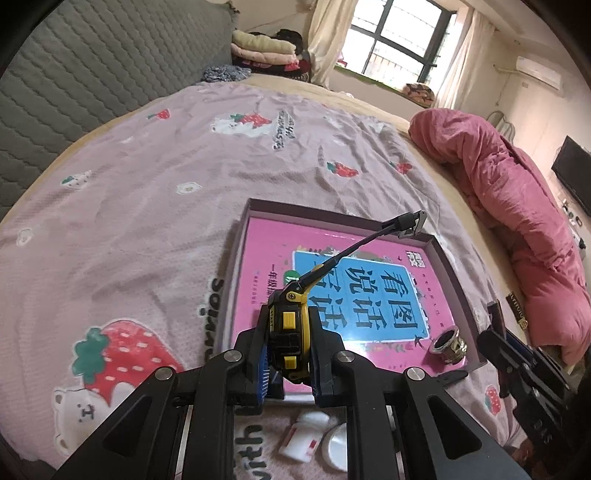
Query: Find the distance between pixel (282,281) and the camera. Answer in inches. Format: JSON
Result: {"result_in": 9.5}
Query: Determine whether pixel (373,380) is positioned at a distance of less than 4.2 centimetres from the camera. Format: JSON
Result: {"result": false}
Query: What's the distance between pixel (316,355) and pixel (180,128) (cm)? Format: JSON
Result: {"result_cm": 52.7}
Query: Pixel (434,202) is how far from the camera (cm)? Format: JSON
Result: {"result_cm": 46.6}
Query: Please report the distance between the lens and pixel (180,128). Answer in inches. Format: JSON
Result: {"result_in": 16.2}
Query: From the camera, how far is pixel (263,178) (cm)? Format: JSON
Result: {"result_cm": 36.5}
